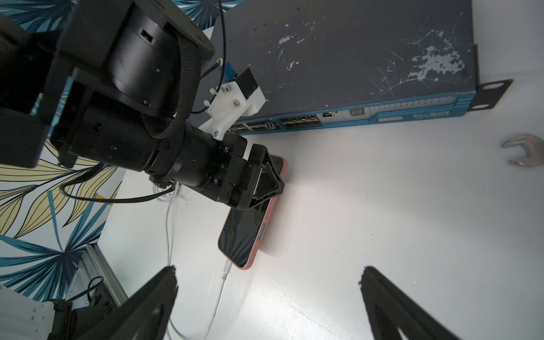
Robot, how far forward along the gripper's pointing direction is the phone @ (238, 241) from your fingertips?
Approx. 5 inches.
Relative to my gripper, is the phone @ (238, 241) on the left or the right?
That's left.
